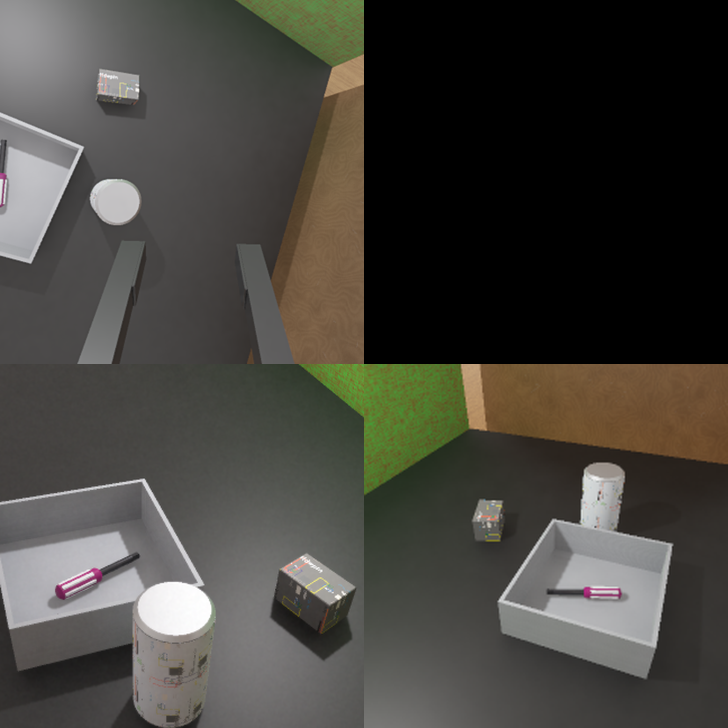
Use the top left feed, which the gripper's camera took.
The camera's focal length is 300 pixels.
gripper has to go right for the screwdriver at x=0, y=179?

No.

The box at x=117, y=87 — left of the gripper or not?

Yes.

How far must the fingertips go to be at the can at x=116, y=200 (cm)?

Roughly 30 cm.

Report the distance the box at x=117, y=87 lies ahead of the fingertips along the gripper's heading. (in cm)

Roughly 40 cm.

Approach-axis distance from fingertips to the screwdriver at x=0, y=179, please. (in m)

Roughly 0.29 m.

